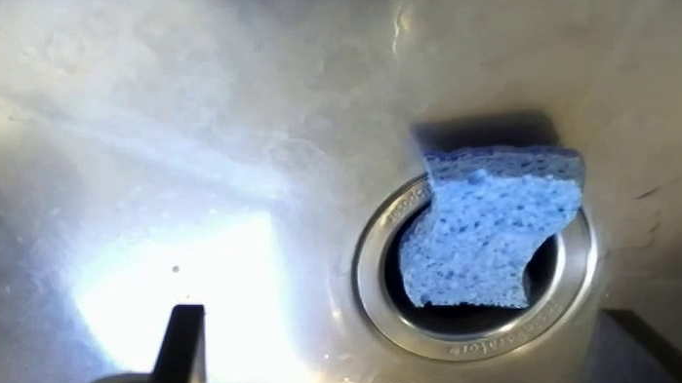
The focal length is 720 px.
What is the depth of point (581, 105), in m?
0.315
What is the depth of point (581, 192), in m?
0.307
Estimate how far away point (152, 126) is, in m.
0.319
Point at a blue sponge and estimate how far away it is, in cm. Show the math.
Pixel: (505, 190)
Opposite edges: (411, 224), (564, 227)
Size in pixels = √((564 − 411)² + (227 − 224)²) = 153 px
Real size ≈ 6.9 cm
Distance from the camera = focal length × real size ÷ size in pixels = 720 × 6.9 ÷ 153 = 32.5 cm
